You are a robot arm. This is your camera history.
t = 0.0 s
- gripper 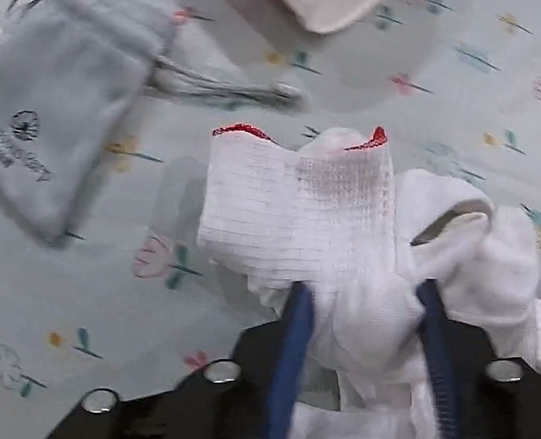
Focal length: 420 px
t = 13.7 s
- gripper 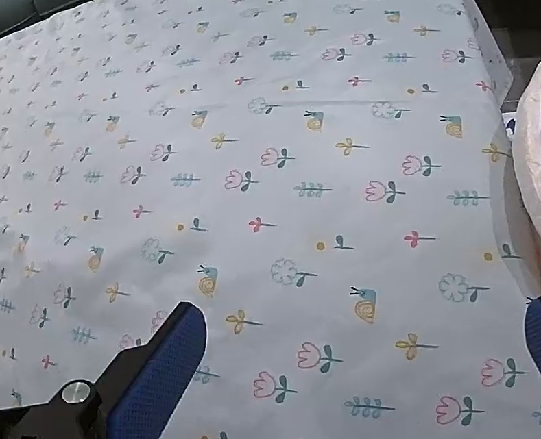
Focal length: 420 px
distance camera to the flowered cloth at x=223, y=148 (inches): 12.1
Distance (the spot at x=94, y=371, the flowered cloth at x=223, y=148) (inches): 7.3
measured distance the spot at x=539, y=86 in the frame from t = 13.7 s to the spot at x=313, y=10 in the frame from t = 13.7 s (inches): 9.0
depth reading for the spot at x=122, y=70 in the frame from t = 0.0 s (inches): 5.8
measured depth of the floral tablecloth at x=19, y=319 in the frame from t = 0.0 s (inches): 5.3
